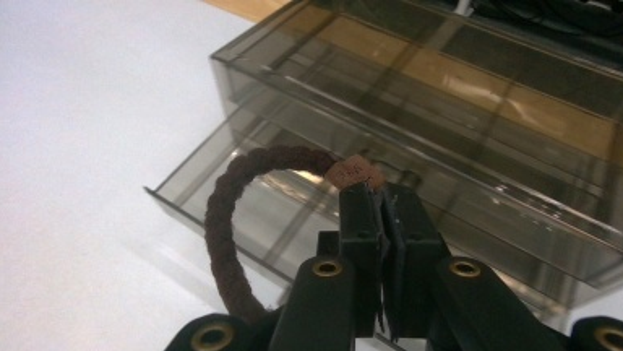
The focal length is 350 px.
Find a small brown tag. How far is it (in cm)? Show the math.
Location: (351, 171)
Edge pixels: (326, 172), (380, 172)
Span in pixels = 380 - 326 = 54 px
Physical span ~ 1.5 cm
Depth = focal length * physical span / span in pixels = 350 * 1.5 / 54 = 9.7 cm
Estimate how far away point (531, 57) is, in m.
0.231
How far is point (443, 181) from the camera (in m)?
0.173
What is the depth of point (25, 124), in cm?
29.6
